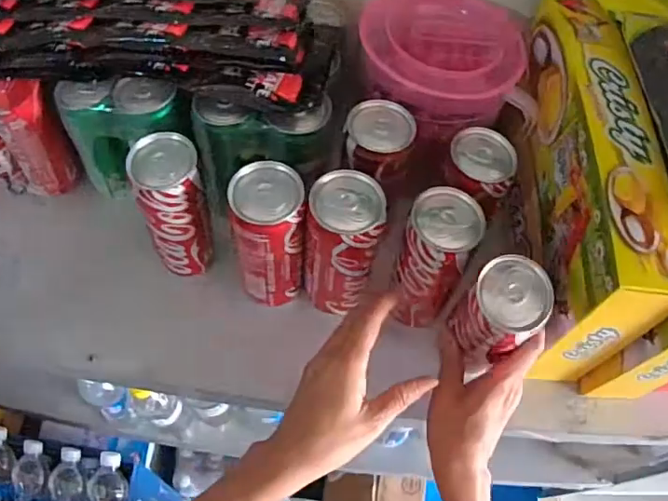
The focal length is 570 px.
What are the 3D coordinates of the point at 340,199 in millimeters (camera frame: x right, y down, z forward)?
(5, -36, 400)

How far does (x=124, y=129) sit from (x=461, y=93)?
284 millimetres

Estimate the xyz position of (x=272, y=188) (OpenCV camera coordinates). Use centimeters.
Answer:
(-4.3, -4.4, 40.7)

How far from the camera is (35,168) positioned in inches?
19.33

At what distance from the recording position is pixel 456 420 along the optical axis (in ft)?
1.271

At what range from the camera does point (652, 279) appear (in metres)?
0.323

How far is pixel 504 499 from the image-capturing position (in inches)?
44.44

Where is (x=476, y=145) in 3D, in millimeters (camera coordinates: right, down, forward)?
(112, -83, 436)

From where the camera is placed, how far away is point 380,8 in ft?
1.496

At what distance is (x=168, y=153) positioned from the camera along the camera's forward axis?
405 mm

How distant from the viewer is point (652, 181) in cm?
35.8

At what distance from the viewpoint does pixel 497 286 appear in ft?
1.194

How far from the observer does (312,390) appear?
0.376m
